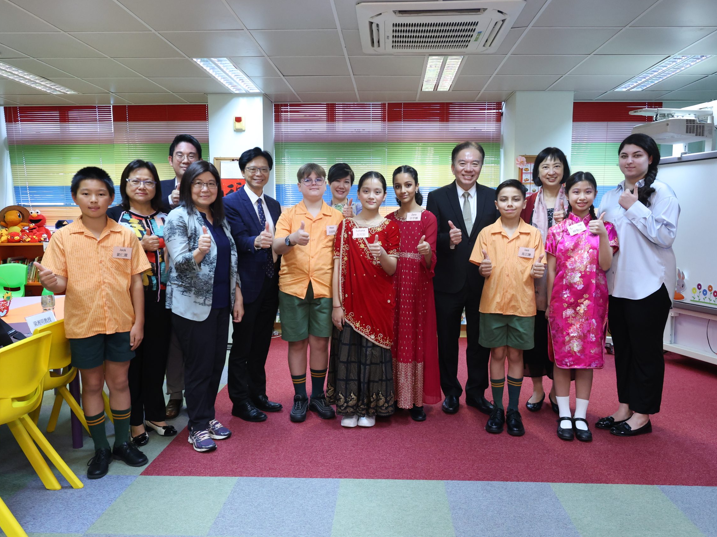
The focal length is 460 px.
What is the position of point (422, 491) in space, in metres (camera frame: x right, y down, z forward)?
(0.30, 1.04, 2.14)

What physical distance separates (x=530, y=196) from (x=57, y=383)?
296cm

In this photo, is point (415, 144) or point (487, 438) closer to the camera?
point (487, 438)

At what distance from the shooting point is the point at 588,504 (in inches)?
80.4

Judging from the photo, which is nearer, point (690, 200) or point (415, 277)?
point (415, 277)

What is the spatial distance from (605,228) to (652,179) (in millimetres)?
437

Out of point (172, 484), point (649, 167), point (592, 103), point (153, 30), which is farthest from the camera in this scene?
point (592, 103)

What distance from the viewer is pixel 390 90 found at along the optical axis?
17.4 feet

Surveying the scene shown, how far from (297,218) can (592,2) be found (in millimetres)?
2502

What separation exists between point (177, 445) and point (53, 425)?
835mm

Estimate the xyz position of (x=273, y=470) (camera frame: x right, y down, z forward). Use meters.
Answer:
(-0.43, 1.02, 2.31)

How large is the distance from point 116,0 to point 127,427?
9.11 feet

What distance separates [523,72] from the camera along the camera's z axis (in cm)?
461

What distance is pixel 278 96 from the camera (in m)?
5.60

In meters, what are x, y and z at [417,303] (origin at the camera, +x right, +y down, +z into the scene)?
(0.36, 0.21, 2.76)

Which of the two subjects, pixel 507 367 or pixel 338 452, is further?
pixel 507 367

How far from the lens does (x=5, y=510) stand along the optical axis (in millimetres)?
1742

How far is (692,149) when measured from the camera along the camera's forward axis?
233 inches

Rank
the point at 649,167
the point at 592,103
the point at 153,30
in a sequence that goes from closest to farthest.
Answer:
the point at 649,167 → the point at 153,30 → the point at 592,103

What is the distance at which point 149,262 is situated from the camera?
241 cm

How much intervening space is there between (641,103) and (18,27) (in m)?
6.68

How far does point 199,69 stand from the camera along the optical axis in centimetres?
453

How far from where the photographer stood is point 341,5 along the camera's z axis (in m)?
3.19
